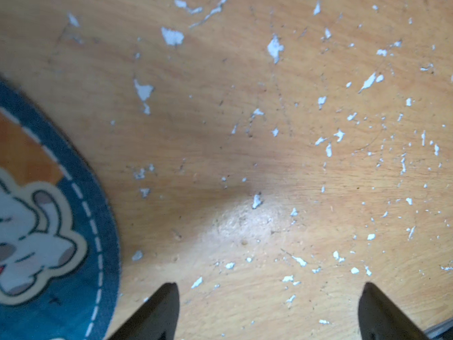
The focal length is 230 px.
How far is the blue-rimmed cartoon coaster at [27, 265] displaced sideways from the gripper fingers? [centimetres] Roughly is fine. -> For the blue-rimmed cartoon coaster at [27, 265]: 9 cm to the left.
